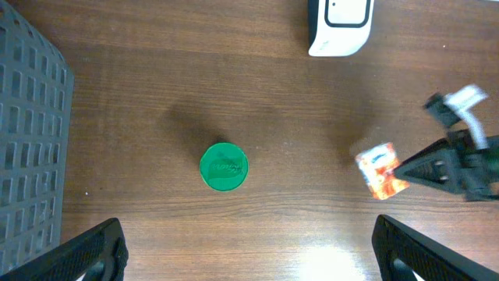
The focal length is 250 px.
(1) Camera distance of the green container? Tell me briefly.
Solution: Roughly 340 mm from the viewpoint.
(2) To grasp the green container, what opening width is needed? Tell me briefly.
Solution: Around 65 mm, I'd say.
